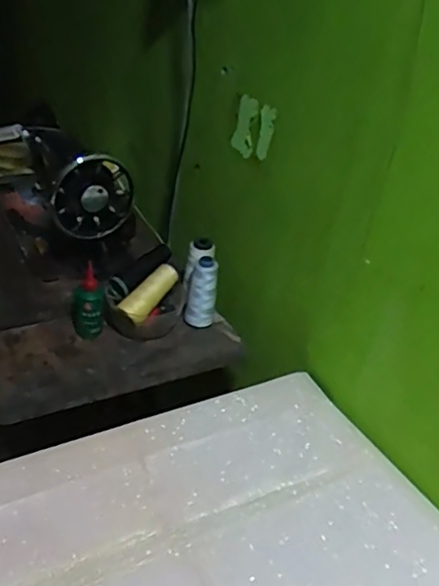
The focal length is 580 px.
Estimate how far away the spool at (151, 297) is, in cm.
88.8
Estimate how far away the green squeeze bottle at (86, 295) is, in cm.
86.0
